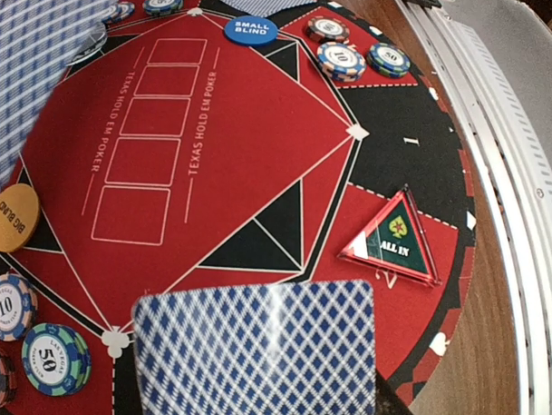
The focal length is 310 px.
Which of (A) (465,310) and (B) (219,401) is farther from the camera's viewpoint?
(A) (465,310)

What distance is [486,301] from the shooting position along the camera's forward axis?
0.565 feet

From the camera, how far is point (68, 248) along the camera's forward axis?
0.153m

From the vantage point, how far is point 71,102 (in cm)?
19.6

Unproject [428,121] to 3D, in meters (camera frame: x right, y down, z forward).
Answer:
(0.127, -0.073, 0.228)

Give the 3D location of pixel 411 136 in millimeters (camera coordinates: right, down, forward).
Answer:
(105, -56, 217)

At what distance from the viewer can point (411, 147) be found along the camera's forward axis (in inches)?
8.36

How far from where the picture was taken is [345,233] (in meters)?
0.178

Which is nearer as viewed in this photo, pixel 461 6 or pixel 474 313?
pixel 474 313

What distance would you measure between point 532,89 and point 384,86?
27.4 cm

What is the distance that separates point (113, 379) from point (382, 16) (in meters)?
0.416

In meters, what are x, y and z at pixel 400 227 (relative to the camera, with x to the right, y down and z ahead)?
(0.077, 0.012, 0.179)

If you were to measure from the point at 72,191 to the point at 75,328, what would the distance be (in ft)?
0.281

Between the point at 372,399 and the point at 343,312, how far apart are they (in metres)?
0.024

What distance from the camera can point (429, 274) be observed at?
16.9 centimetres

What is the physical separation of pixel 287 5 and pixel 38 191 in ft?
0.936

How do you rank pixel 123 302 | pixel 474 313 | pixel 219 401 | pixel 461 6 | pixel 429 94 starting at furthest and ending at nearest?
pixel 461 6, pixel 429 94, pixel 474 313, pixel 123 302, pixel 219 401

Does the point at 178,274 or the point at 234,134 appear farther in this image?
the point at 234,134

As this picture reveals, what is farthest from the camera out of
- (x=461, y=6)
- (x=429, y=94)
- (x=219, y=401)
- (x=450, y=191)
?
(x=461, y=6)

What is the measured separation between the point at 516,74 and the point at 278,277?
420mm

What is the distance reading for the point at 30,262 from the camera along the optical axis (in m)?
0.145

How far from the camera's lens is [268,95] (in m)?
0.215

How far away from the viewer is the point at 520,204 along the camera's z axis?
0.211m
